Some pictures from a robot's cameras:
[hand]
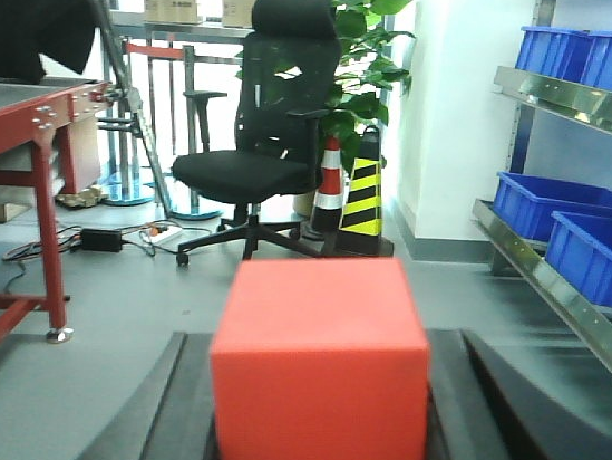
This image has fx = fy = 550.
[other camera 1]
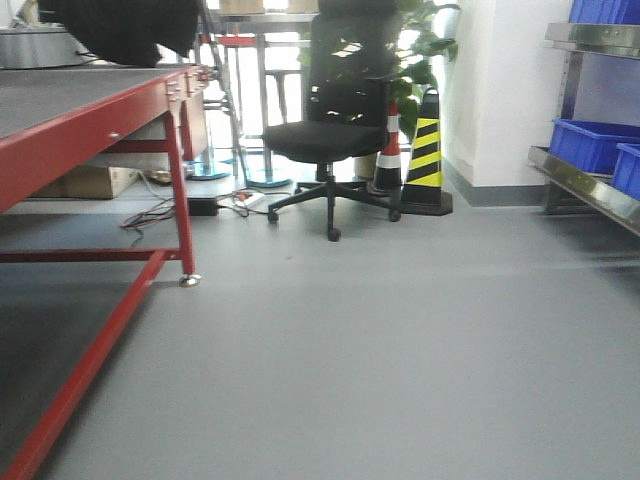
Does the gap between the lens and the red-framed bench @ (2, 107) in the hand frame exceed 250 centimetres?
no

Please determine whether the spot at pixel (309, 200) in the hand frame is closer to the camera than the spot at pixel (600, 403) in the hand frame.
no

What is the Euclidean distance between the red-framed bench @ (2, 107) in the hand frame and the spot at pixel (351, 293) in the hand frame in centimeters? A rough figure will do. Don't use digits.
one hundred sixty-two centimetres

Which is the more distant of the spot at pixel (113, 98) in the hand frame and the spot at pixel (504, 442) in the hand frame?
the spot at pixel (113, 98) in the hand frame

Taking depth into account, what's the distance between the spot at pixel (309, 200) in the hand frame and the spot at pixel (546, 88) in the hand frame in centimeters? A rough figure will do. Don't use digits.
one hundred forty-five centimetres

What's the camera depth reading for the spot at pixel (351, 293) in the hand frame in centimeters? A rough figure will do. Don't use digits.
nine centimetres

